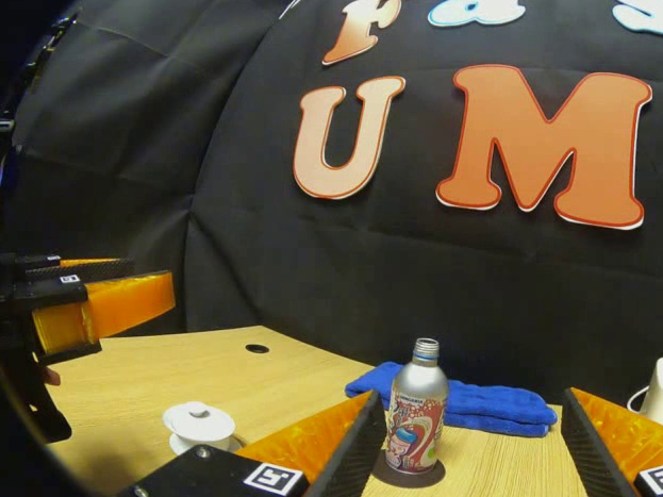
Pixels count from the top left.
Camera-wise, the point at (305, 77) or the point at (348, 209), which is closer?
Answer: The point at (348, 209) is closer to the camera.
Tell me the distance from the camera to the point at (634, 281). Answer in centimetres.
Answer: That's 35.5 cm.
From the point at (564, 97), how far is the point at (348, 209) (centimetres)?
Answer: The distance is about 47.8 cm.
